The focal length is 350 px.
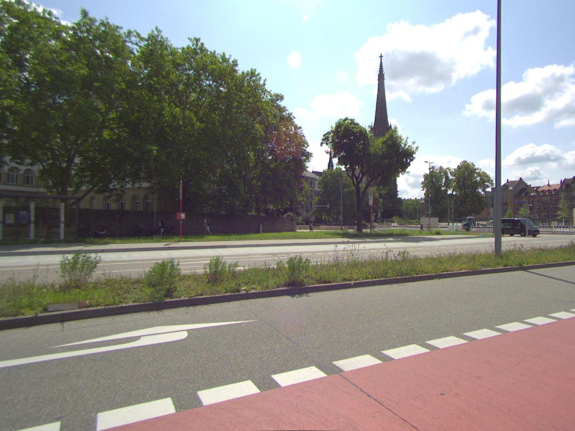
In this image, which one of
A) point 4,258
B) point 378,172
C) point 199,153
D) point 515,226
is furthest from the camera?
point 515,226

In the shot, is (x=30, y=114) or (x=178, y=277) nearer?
(x=178, y=277)

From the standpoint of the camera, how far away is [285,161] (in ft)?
153

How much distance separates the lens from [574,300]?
20.7 feet

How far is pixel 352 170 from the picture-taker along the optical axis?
1390 inches

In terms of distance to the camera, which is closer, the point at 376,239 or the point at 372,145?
the point at 376,239

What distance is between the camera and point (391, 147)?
32.6m

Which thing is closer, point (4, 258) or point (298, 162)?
point (4, 258)

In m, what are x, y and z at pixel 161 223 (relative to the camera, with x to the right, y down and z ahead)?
(-11.30, 0.74, 32.18)

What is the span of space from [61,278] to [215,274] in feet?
8.74

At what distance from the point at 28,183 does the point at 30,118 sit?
155 feet

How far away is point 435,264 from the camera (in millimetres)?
9066

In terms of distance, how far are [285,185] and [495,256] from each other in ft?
137

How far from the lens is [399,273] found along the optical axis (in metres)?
8.29

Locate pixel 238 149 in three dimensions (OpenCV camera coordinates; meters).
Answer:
(-4.77, -6.21, 34.91)

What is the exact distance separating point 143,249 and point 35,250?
4338 millimetres

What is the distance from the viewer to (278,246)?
19.6m

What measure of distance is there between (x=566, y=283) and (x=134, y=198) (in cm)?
5261

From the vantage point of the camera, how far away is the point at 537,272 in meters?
9.43

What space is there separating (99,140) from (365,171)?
2253cm

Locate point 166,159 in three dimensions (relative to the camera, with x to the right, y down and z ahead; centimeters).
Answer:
(-952, -422, 2824)

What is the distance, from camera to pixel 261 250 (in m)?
17.7

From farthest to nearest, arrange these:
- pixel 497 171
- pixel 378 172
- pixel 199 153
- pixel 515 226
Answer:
pixel 515 226 > pixel 378 172 > pixel 199 153 > pixel 497 171
